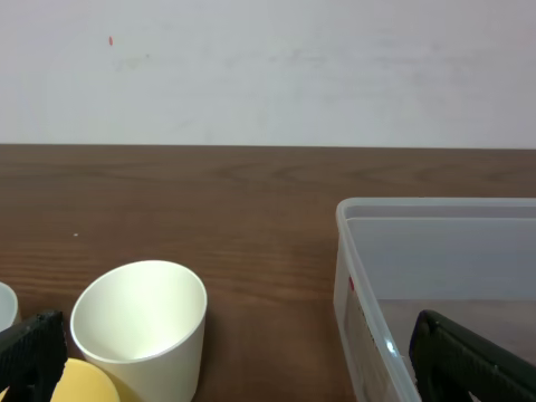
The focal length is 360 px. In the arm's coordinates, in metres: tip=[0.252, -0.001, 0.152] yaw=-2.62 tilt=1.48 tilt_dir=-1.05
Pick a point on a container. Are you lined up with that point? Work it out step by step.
Container: pixel (475, 258)
Where the gripper would land if lowered straight down: below the image
Offset right in the image ~ 0.200 m
Offset up in the image ~ 0.165 m
Image right, in the arm's axes = (cos(yaw), sin(yaw)) = (cos(-2.62), sin(-2.62)) = (-0.867, -0.498)
Image up, in the arm's axes = (-sin(yaw), cos(yaw)) = (0.498, -0.867)
Move = offset right * image right + offset up * image up = 0.200 * (-0.867, -0.498) + 0.165 * (0.498, -0.867) = (-0.091, -0.243) m
Target = tip + move = (0.252, -0.001) + (-0.091, -0.243) = (0.161, -0.244) m
Length of the move = sqrt((-0.091)**2 + (-0.243)**2) = 0.259 m
Lined up (within 0.02 m)? 0.259 >= 0.02, so no
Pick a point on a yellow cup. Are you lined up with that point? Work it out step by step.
Yellow cup: pixel (86, 384)
Where the gripper would land if lowered straight down: below the image
Offset right in the image ~ -0.069 m
Offset up in the image ~ 0.037 m
Image right, in the arm's axes = (cos(yaw), sin(yaw)) = (cos(-2.62), sin(-2.62)) = (-0.867, -0.498)
Image up, in the arm's axes = (-sin(yaw), cos(yaw)) = (0.498, -0.867)
Move = offset right * image right + offset up * image up = -0.069 * (-0.867, -0.498) + 0.037 * (0.498, -0.867) = (0.078, 0.002) m
Target = tip + move = (0.252, -0.001) + (0.078, 0.002) = (0.330, 0.001) m
Length of the move = sqrt(0.078**2 + 0.002**2) = 0.078 m
Lined up (within 0.02 m)? 0.078 >= 0.02, so no
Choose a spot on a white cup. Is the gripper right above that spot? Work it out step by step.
White cup: pixel (137, 317)
Where the gripper would land if lowered straight down: below the image
Offset right in the image ~ -0.065 m
Offset up in the image ~ 0.106 m
Image right, in the arm's axes = (cos(yaw), sin(yaw)) = (cos(-2.62), sin(-2.62)) = (-0.867, -0.498)
Image up, in the arm's axes = (-sin(yaw), cos(yaw)) = (0.498, -0.867)
Move = offset right * image right + offset up * image up = -0.065 * (-0.867, -0.498) + 0.106 * (0.498, -0.867) = (0.109, -0.060) m
Target = tip + move = (0.252, -0.001) + (0.109, -0.060) = (0.361, -0.061) m
Length of the move = sqrt(0.109**2 + (-0.060)**2) = 0.124 m
Lined up (within 0.02 m)? 0.124 >= 0.02, so no
